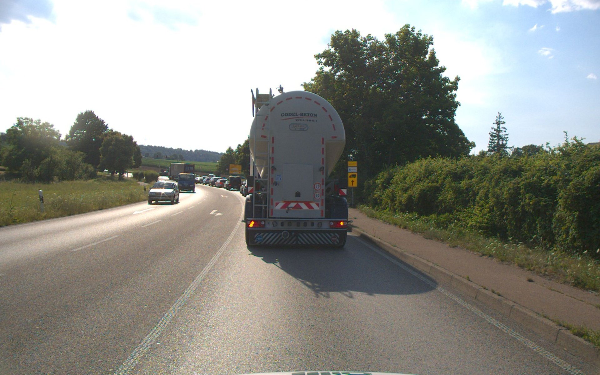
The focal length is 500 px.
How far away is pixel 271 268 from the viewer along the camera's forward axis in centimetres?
929

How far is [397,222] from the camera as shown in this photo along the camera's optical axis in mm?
18610

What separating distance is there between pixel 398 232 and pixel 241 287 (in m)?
8.82

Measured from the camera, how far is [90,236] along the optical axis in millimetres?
13927

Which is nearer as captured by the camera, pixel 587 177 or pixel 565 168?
pixel 587 177

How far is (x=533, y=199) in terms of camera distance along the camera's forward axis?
11.0 meters

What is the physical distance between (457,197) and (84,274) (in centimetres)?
1109

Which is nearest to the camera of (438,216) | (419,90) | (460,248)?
(460,248)

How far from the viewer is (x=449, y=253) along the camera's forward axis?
10824 millimetres

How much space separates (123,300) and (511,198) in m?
9.10

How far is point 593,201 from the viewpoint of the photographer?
9110 mm

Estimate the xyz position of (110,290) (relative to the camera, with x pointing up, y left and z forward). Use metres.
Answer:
(-1.44, 2.77, 7.17)

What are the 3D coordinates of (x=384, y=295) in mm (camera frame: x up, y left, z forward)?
(-1497, -1128, 7129)

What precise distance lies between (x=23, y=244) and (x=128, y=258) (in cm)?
374

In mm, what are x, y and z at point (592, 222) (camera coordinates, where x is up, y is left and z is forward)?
(-661, -5208, 9127)

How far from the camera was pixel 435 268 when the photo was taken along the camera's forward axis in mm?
8950

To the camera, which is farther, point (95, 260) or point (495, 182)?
point (495, 182)

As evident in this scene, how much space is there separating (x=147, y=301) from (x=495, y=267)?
5.92 metres

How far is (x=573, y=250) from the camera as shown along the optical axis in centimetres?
955

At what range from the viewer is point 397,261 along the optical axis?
10408 millimetres

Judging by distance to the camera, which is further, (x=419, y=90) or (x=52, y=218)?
(x=419, y=90)

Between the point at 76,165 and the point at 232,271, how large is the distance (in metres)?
77.4

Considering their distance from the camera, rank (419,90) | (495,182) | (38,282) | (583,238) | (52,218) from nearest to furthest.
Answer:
1. (38,282)
2. (583,238)
3. (495,182)
4. (52,218)
5. (419,90)
